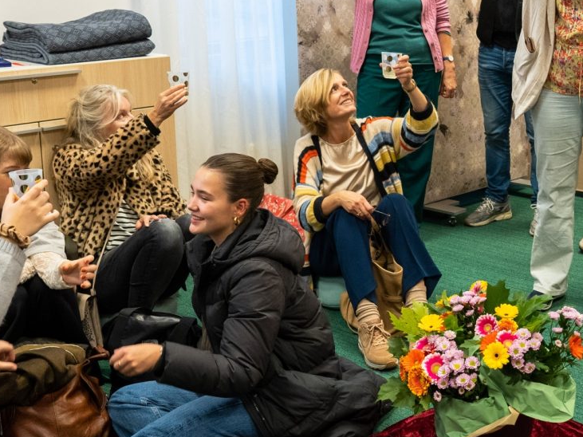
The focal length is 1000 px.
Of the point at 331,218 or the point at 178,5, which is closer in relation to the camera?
the point at 331,218

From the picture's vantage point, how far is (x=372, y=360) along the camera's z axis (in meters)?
3.25

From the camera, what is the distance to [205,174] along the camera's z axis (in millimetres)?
2510

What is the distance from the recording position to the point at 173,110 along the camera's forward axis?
128 inches

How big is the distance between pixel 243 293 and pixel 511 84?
8.65 ft

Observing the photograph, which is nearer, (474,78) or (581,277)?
(581,277)

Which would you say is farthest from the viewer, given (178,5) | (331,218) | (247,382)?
(178,5)

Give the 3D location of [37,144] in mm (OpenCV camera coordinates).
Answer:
(-916, -271, 3777)

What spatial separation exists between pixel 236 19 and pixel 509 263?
5.46 ft

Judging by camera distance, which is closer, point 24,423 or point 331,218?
point 24,423

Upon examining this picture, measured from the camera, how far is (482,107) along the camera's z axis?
5023 mm

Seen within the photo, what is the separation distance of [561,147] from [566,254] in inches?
16.9

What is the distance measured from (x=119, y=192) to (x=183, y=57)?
1.19 m

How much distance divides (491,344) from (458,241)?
231cm

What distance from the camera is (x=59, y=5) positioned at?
423 cm

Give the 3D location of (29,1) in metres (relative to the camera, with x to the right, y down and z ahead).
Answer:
(-1.04, -0.87, 4.15)

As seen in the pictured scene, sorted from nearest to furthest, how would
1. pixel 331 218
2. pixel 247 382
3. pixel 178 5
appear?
pixel 247 382 < pixel 331 218 < pixel 178 5

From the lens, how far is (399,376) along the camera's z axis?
8.01 ft

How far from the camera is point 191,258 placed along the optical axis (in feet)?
8.62

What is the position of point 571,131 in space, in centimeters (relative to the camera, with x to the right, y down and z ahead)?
(98, -31, 344)

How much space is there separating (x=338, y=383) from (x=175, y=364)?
54 cm

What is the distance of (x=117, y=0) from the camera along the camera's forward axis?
4396mm

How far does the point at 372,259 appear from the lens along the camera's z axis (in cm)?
339
